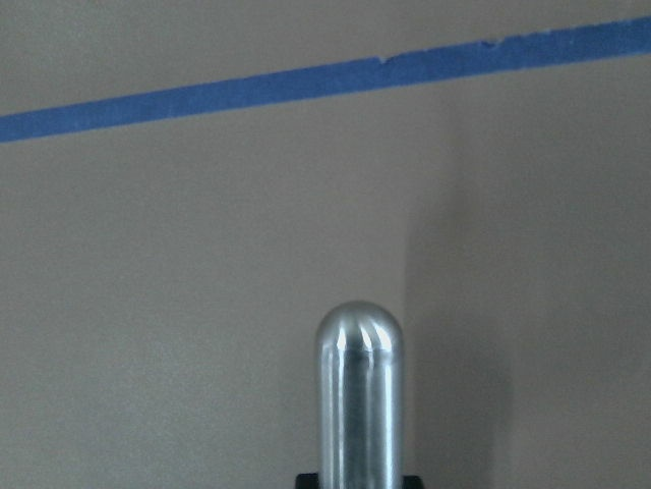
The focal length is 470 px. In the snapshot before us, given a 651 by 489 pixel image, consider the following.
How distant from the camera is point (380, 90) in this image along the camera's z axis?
15.0 cm

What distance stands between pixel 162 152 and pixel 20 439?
153 mm

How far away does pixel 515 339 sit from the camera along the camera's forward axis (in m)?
0.158

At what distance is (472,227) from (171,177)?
107mm

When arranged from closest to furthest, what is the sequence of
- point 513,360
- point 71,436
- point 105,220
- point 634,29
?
point 634,29 < point 513,360 < point 105,220 < point 71,436

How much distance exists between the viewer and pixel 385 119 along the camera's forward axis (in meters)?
0.152

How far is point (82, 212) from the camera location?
0.182m

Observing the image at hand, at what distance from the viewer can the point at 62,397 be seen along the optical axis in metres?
0.204

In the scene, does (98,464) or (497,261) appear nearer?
(497,261)

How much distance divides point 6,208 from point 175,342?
3.42 inches

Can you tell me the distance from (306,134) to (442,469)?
0.130 meters

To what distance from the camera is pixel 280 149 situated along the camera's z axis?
16.1 cm

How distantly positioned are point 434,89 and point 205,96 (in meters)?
0.076

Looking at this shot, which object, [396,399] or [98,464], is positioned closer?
[396,399]

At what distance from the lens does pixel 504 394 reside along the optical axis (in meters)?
0.163

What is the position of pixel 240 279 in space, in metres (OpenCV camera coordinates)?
(-0.031, 0.012, 0.174)

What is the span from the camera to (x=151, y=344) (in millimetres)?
188

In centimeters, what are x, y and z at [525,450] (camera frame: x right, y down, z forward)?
(7.0, 7.1, 16.5)

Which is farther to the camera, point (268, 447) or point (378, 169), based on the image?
point (268, 447)

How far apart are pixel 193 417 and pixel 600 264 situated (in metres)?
0.159

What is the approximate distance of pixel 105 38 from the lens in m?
0.165

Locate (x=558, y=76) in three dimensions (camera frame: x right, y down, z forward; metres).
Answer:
(0.068, -0.050, 0.139)

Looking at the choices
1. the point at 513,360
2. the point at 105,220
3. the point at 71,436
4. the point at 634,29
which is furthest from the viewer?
the point at 71,436
